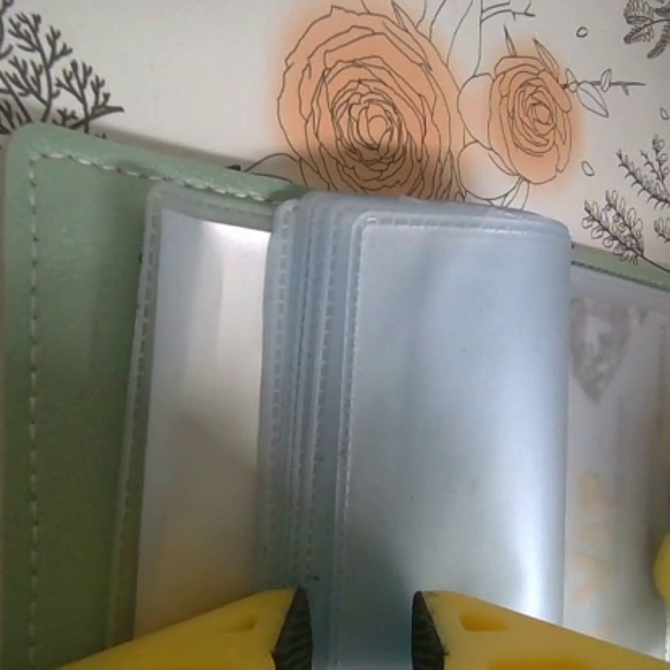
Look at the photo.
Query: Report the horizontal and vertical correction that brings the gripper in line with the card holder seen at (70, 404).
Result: 3.7 cm left, 3.5 cm up
